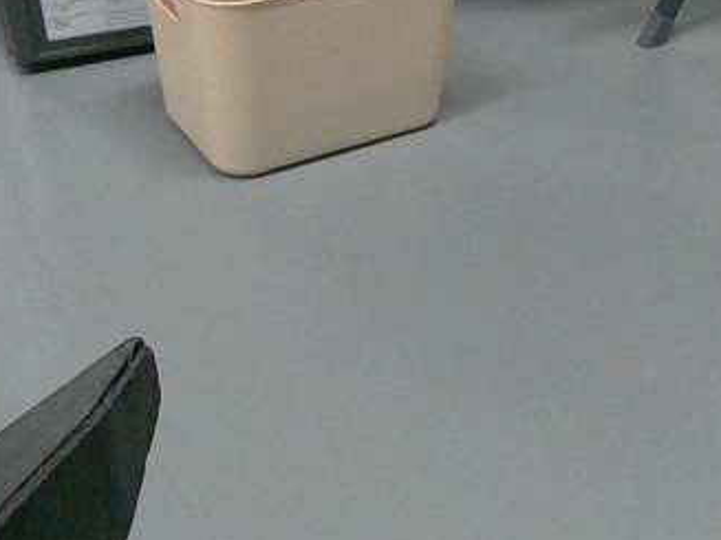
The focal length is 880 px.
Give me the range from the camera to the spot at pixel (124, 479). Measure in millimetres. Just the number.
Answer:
96
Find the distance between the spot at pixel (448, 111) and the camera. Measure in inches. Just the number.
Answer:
53.4
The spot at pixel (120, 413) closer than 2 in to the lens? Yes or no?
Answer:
no
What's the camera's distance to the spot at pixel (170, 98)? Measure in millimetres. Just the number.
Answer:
1193
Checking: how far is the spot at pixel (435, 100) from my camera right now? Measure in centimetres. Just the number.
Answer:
122.4
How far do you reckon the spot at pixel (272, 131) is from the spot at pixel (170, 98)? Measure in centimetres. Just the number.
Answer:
17.3
